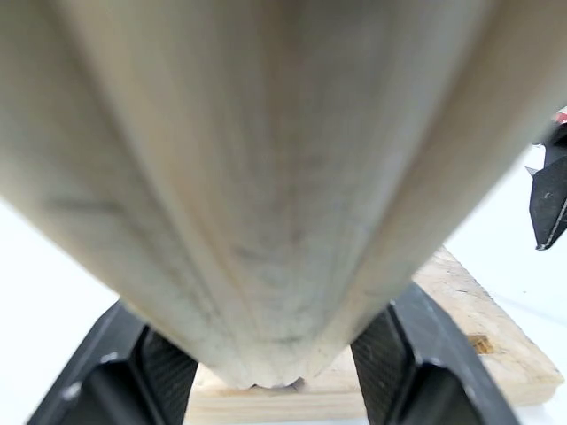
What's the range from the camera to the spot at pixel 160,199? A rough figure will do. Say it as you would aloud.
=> four centimetres
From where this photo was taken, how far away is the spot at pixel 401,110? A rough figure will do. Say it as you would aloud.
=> four centimetres
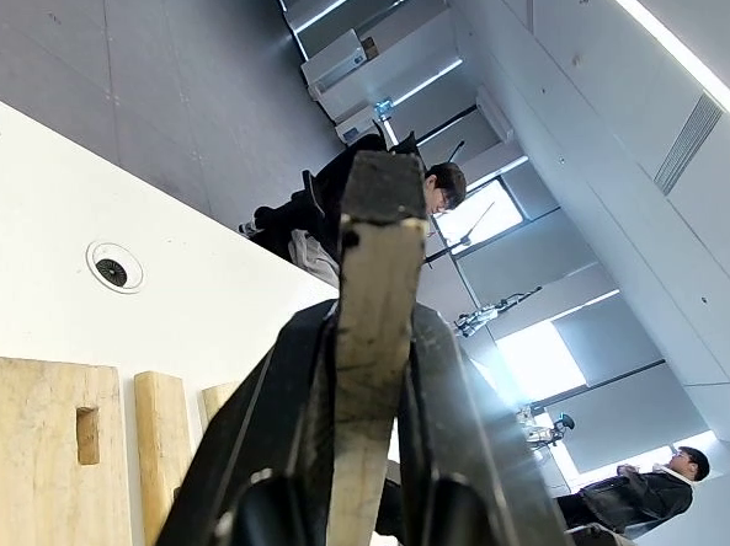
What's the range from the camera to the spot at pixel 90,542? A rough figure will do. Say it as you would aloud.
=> twenty-one centimetres
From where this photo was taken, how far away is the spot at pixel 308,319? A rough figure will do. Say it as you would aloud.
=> eight centimetres
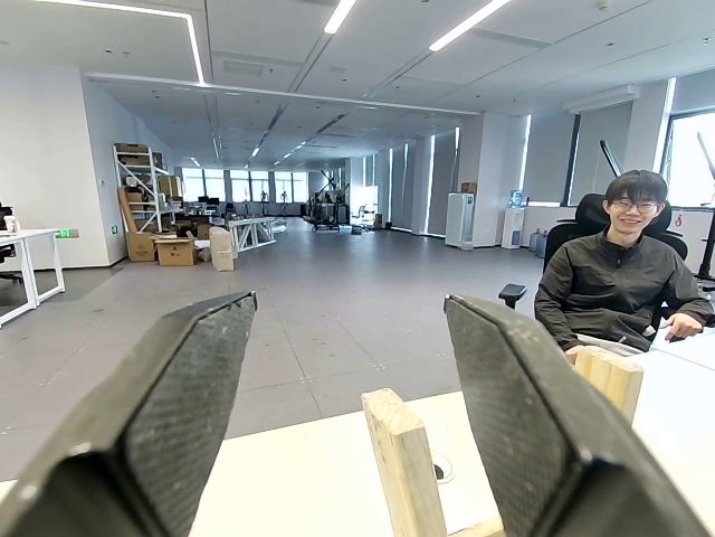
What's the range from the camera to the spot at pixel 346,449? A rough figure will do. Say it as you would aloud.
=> forty-six centimetres
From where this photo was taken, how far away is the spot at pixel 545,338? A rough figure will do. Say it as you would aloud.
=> seven centimetres
